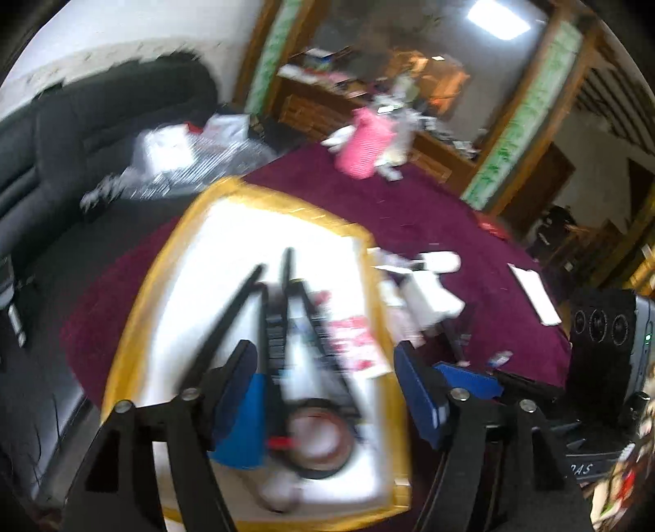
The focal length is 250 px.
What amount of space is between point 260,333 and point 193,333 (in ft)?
0.17

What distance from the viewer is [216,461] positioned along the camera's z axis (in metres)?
0.11

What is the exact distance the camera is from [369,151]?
1.475 ft

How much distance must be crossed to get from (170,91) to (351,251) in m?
1.16

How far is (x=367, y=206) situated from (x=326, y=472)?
1.313ft

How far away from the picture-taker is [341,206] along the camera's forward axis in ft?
1.30

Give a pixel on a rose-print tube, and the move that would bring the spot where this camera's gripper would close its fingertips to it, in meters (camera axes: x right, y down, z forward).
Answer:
(356, 340), offset (0.026, 0.019, 0.078)

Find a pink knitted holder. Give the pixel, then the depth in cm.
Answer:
(364, 143), 43.8 cm

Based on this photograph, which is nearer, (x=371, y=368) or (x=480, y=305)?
(x=371, y=368)

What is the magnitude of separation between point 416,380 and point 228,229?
240 mm

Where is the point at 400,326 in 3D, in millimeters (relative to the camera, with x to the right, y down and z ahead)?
(83, 55, 265)

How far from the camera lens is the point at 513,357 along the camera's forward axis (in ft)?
1.04

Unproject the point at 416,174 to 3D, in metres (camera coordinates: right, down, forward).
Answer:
(0.283, -0.316, 0.700)

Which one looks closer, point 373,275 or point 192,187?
point 373,275

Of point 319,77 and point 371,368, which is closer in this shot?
point 371,368

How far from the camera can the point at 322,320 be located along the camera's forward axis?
0.714 feet

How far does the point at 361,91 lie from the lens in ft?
3.57

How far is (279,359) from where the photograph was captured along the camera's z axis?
6.89 inches

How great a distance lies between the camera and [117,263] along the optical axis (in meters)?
0.19

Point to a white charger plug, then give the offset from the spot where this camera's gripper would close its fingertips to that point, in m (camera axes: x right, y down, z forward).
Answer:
(430, 299), offset (0.114, -0.010, 0.128)
